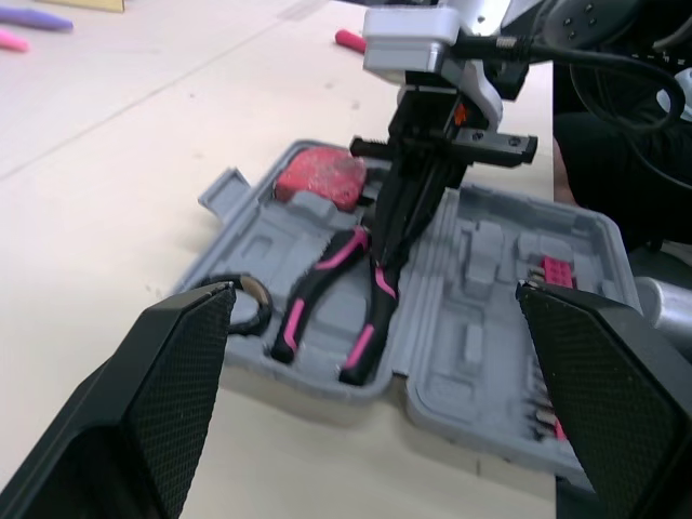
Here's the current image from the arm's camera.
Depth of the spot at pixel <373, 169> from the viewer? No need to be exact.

32 cm.

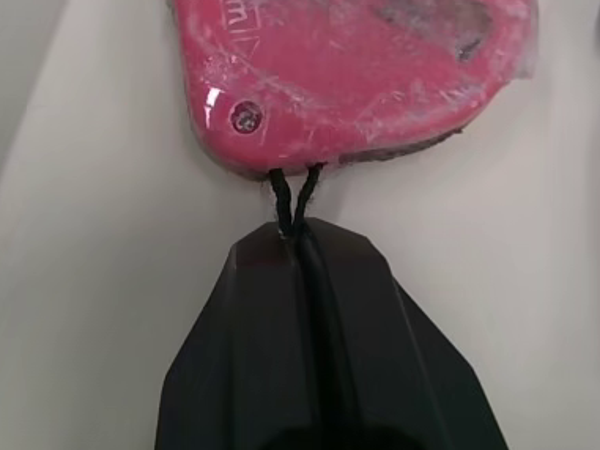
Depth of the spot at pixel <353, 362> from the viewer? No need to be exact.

7 cm.

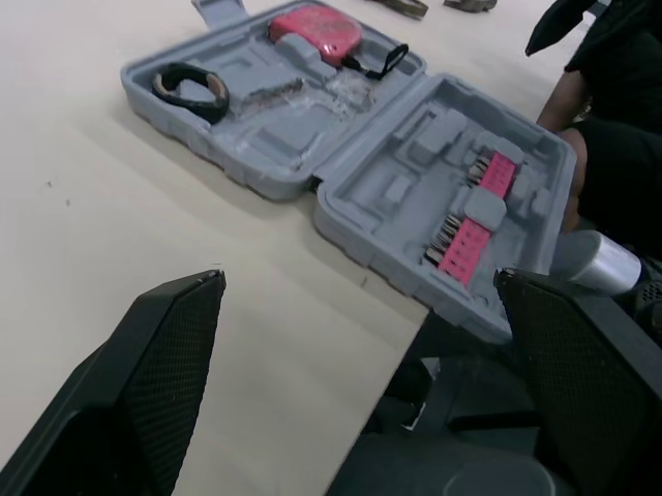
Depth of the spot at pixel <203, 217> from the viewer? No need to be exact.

19 cm.

